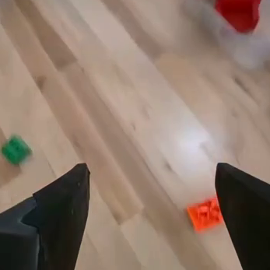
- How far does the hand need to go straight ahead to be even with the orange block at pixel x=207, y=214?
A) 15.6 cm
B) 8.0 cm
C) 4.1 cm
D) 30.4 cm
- A) 15.6 cm
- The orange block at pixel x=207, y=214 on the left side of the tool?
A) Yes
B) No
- B) No
